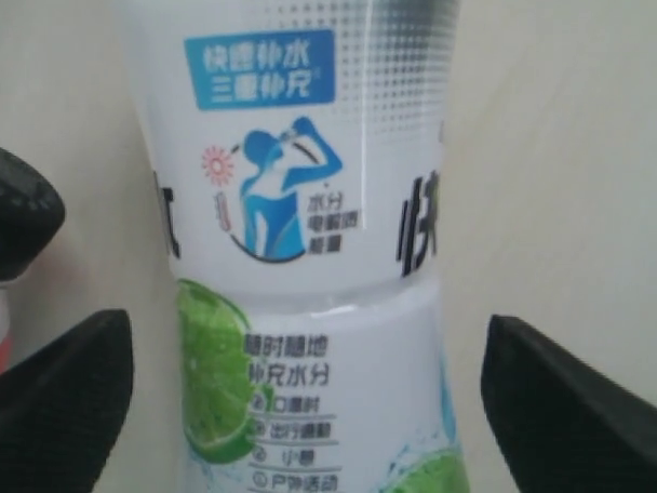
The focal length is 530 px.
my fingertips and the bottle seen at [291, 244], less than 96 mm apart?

Yes.

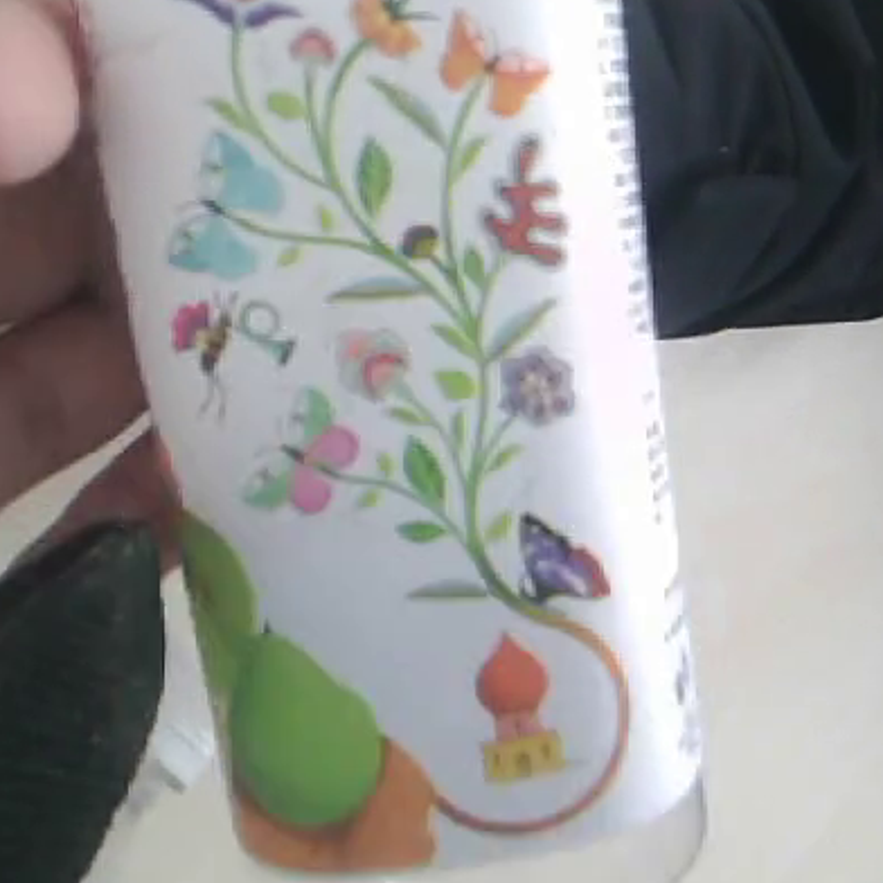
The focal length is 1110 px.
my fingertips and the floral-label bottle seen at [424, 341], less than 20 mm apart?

No.

